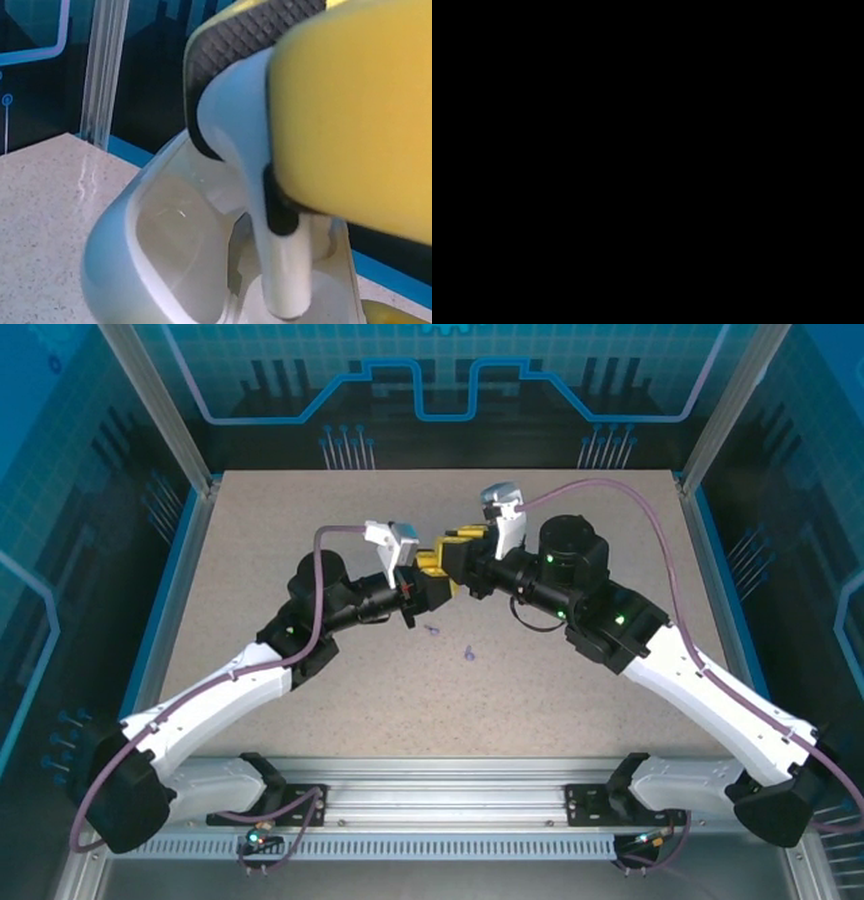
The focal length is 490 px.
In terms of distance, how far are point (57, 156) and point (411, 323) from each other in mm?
775

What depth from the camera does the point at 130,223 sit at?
6.0 centimetres

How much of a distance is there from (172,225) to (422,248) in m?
0.703

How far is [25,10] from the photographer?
2.301 feet

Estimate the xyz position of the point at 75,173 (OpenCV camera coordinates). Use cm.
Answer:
(-20.9, 1.7, 76.6)

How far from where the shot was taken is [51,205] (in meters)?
0.686

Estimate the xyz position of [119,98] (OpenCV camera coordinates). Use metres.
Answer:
(-0.168, -0.112, 0.889)

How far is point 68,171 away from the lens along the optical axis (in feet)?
2.509

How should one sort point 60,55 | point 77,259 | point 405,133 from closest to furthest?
point 405,133 < point 77,259 < point 60,55

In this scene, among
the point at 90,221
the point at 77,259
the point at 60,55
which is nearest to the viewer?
the point at 77,259

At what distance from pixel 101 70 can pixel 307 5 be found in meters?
0.825

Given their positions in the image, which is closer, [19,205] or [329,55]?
[329,55]

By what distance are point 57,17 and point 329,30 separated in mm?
782

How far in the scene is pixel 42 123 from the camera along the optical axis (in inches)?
32.32

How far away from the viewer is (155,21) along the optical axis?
2.625 feet

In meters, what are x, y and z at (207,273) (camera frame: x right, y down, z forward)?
(-0.001, 0.016, 0.070)

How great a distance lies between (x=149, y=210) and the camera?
0.068m

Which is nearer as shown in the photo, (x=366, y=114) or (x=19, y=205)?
(x=366, y=114)

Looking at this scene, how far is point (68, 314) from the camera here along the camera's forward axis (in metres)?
0.526

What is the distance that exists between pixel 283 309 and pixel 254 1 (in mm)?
39

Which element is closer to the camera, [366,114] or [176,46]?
[366,114]

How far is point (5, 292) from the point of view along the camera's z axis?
53.7 cm

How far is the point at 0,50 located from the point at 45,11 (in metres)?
0.087
